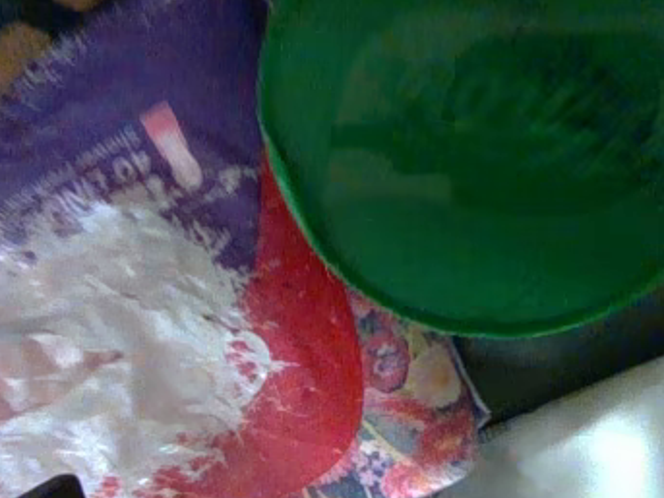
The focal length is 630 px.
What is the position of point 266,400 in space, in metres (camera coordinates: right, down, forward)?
(-0.013, 0.031, 0.131)

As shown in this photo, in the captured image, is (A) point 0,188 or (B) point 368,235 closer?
(B) point 368,235

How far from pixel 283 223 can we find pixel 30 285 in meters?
0.057

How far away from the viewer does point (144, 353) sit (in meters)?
0.133

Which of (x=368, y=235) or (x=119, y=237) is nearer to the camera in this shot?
(x=368, y=235)

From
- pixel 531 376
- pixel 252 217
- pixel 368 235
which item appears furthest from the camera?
pixel 531 376

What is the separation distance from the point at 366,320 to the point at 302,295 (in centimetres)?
1.4

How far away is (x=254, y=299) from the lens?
0.420 feet

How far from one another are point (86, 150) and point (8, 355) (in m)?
0.047

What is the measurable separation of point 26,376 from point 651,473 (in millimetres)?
139

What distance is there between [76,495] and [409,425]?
0.064m

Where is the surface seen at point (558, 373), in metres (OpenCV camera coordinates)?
(0.060, 0.033, 0.161)

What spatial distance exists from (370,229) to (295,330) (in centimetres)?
3.8

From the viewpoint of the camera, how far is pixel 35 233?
13.9 centimetres

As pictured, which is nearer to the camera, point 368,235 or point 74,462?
point 368,235

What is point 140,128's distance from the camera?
0.429 ft

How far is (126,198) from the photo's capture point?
0.436ft

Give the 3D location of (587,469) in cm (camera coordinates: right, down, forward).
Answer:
(6.1, 5.2, 14.1)

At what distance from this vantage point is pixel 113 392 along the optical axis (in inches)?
5.32

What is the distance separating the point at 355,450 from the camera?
13.0 centimetres

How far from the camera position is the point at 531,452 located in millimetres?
150

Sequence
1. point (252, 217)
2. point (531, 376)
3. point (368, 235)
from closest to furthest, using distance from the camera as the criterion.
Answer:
point (368, 235)
point (252, 217)
point (531, 376)

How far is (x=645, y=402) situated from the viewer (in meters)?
0.137
